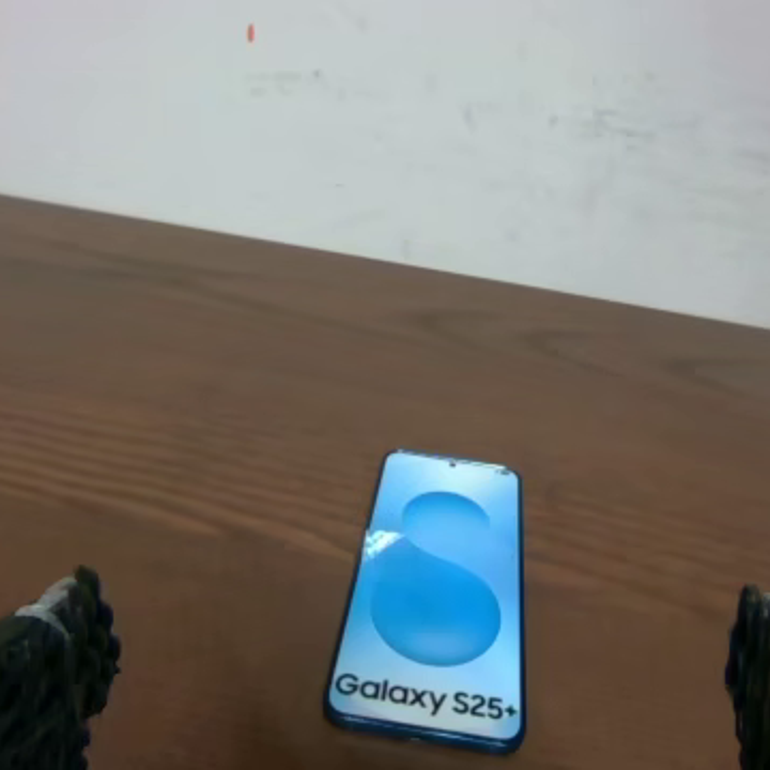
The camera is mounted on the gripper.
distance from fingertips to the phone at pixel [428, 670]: 7.4 in.
